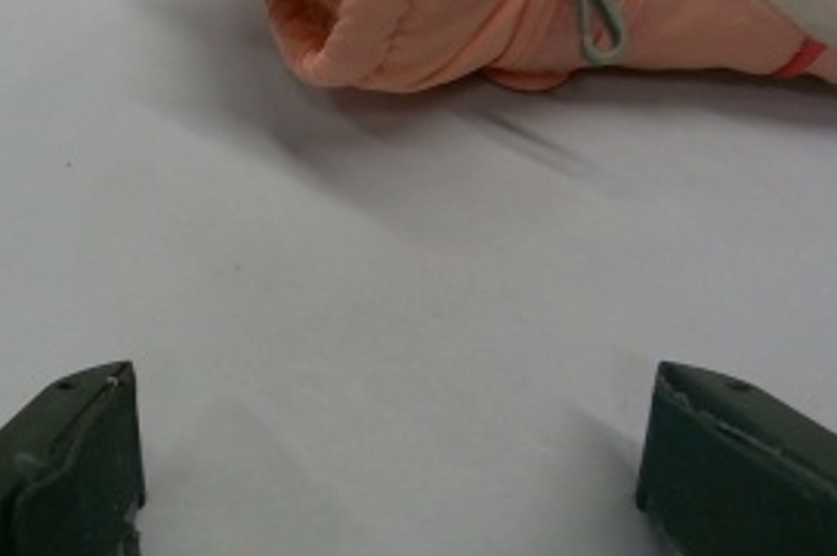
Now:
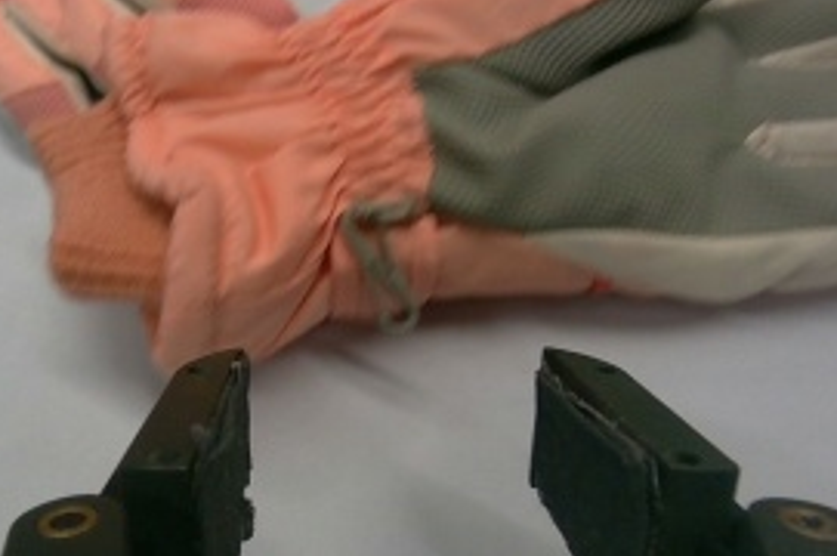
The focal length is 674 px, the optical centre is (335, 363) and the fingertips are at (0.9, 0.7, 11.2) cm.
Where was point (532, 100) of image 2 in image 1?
out of view
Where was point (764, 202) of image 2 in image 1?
out of view
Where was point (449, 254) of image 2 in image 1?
out of view
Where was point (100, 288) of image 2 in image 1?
out of view
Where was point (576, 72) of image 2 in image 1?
out of view
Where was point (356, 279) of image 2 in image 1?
[550, 1]
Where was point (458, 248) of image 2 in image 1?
out of view
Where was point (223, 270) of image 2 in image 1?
out of view
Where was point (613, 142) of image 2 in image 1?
out of view
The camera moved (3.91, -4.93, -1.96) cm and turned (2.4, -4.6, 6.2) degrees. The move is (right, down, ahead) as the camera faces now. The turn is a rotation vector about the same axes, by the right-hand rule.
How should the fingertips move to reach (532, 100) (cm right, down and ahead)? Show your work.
Same point in image 1: out of view, so can't triangulate
Depth ≈ 15.4 cm
Right of the camera = (x − centre x) × depth / focal length = (532 − 335) × 15.4 / 674 = 4.5 cm
Down from the camera = (y − centre y) × depth / focal length = (100 − 363) × 15.4 / 674 = -6.0 cm
From the fingertips = (right, down, depth) − fingertips = (4.5, -6.0, 15.4) − (0.9, 0.7, 11.2) = (3.6, -6.7, 4.2) cm
Between the fingers? no
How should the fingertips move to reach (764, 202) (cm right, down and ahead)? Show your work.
Same point in image 1: out of view, so can't triangulate
Depth ≈ 14.3 cm
Right of the camera = (x − centre x) × depth / focal length = (764 − 335) × 14.3 / 674 = 9.1 cm
Down from the camera = (y − centre y) × depth / focal length = (202 − 363) × 14.3 / 674 = -3.4 cm
From the fingertips = (right, down, depth) − fingertips = (9.1, -3.4, 14.3) − (0.9, 0.7, 11.2) = (8.2, -4.1, 3.1) cm
Between the fingers? no
